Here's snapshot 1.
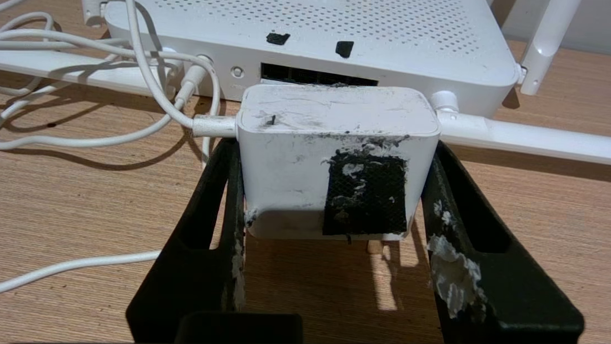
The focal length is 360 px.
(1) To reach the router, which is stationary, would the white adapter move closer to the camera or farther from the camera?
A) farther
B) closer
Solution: A
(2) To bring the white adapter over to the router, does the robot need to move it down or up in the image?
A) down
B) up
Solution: B
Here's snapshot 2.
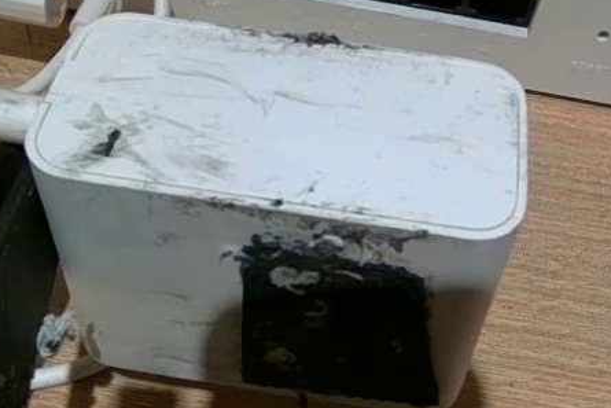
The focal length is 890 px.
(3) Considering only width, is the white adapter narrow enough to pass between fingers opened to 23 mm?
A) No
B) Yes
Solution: A
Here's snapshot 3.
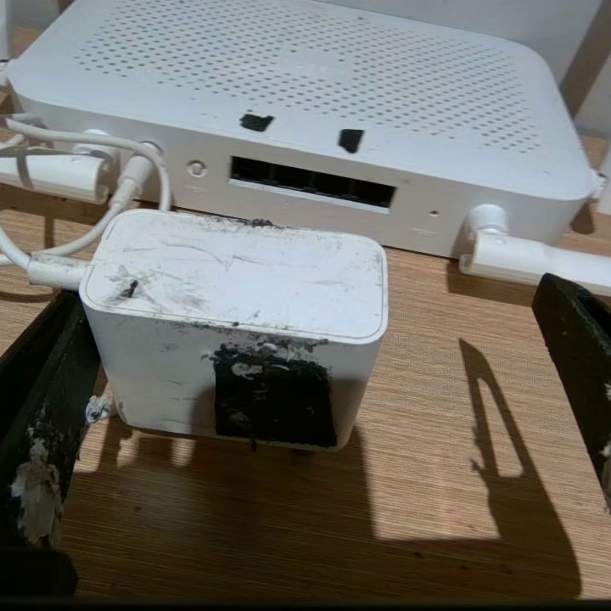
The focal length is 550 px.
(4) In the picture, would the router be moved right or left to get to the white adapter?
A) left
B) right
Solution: A
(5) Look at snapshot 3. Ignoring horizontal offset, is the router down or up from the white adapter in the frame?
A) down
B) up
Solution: B
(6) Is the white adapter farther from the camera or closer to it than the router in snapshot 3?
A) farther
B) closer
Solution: B
